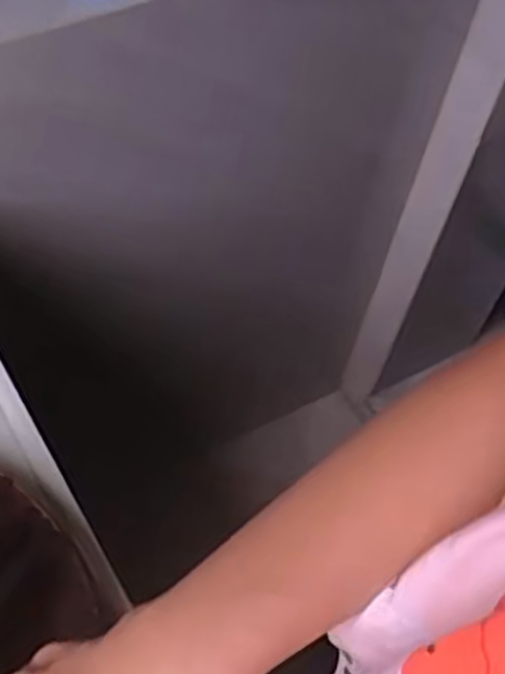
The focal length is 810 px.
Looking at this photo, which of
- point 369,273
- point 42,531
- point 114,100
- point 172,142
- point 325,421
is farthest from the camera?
point 325,421

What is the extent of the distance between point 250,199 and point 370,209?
208mm

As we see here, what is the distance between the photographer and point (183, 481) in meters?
1.412

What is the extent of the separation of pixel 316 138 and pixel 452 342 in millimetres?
660

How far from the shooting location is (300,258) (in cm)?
117.4

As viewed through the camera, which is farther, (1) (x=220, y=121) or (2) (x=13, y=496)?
(1) (x=220, y=121)

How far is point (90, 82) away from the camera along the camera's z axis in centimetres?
69.1

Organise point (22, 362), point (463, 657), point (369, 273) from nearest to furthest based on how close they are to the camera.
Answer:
point (463, 657) → point (22, 362) → point (369, 273)

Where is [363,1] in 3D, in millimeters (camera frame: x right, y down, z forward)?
(113, -347, 846)

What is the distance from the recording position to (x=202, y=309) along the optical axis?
3.830ft

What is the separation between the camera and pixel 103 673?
31.5 centimetres

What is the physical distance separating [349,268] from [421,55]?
1.148 feet

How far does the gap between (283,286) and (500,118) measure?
1.201ft

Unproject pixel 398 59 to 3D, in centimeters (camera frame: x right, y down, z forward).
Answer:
(16.6, -32.2, 95.7)

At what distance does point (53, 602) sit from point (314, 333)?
0.927m

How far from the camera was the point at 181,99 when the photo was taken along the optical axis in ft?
2.535

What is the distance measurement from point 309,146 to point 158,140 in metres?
0.231

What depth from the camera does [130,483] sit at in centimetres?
135.8

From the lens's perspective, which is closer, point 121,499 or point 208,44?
point 208,44

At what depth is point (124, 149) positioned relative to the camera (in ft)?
2.614

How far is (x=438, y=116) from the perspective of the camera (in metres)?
1.067

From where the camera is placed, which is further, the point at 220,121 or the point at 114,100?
the point at 220,121

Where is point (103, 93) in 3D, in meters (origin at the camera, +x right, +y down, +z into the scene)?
(-0.135, -0.221, 0.711)
